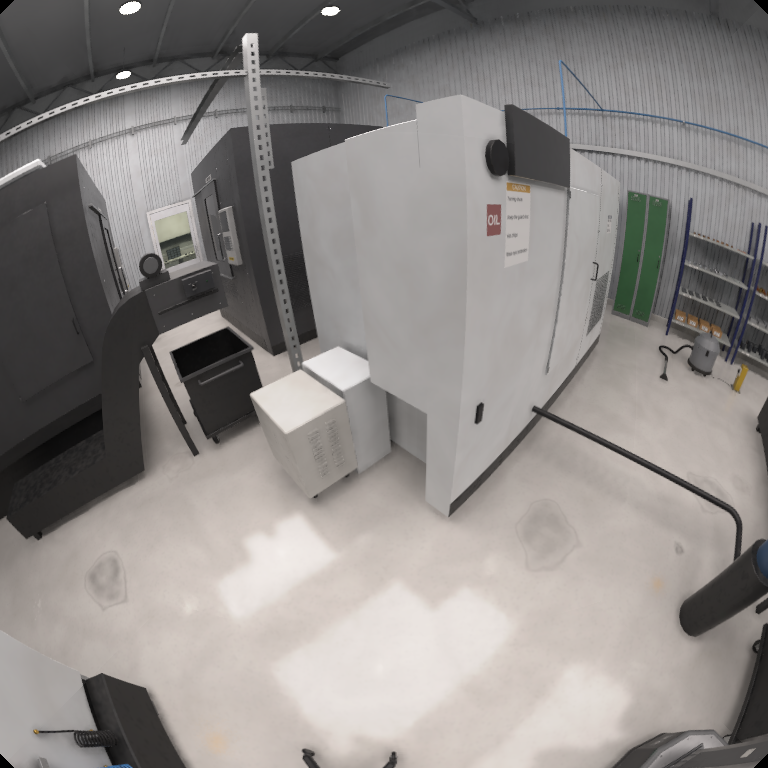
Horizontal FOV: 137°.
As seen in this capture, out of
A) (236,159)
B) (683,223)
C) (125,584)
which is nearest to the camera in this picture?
(125,584)

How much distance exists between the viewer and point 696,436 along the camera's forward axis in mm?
1699

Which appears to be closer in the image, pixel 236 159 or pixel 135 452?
pixel 135 452

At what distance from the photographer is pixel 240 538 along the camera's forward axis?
1511 millimetres

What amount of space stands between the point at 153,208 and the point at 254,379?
5.517 metres

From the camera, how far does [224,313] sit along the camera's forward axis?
4.436 metres

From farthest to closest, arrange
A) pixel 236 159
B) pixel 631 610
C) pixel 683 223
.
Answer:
pixel 683 223 > pixel 236 159 > pixel 631 610

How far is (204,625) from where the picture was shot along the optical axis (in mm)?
1062

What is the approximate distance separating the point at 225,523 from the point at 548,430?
217.5 centimetres

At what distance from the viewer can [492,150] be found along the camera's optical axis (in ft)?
2.312

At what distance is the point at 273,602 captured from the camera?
1.208 meters

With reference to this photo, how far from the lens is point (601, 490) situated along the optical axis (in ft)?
5.073

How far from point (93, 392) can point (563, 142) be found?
3360 mm

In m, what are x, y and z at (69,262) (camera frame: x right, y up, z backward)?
(-2.204, 0.851, -1.359)

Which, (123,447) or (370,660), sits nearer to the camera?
(370,660)

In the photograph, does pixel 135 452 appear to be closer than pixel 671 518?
No

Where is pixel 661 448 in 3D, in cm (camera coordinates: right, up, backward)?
(202.6, -47.1, -169.8)

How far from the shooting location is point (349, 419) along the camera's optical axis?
5.398 ft

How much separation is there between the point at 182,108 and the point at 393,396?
7227mm

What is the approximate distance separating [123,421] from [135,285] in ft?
16.835

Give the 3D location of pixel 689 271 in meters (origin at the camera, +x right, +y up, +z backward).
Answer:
(4.219, 1.554, -2.807)

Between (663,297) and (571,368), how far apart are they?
2.970m

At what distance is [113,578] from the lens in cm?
116.9
